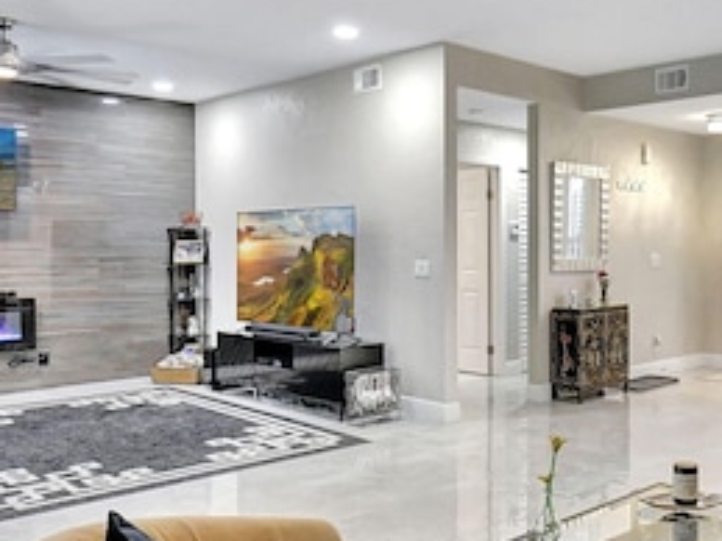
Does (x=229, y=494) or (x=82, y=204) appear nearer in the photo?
(x=229, y=494)

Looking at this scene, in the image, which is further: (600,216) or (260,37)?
(600,216)

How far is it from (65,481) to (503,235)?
4.86m

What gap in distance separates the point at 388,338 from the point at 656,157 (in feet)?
11.6

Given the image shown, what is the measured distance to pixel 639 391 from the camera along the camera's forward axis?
23.8 ft

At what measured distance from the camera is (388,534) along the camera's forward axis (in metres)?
3.81

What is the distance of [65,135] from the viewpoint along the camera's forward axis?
329 inches

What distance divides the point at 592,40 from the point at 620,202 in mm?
2177

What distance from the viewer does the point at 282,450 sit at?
5498 mm

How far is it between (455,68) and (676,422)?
3082mm

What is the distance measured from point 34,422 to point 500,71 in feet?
14.2

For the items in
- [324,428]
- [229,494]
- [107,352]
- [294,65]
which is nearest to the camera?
[229,494]

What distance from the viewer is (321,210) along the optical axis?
7.40 m

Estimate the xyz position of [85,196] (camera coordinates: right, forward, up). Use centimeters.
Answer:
(-243, 847, 66)

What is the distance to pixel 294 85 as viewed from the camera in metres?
7.85

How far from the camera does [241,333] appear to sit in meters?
7.77

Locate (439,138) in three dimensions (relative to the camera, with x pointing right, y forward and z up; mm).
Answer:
(603, 6282, 967)

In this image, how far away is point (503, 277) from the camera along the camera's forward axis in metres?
8.52

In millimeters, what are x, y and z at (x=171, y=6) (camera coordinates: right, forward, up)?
(-1115, 5684, 1625)

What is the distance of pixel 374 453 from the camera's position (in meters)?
5.37

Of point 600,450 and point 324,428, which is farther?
point 324,428

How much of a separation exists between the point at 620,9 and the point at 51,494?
14.1ft

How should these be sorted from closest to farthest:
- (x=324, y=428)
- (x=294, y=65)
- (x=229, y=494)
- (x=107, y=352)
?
1. (x=229, y=494)
2. (x=324, y=428)
3. (x=294, y=65)
4. (x=107, y=352)
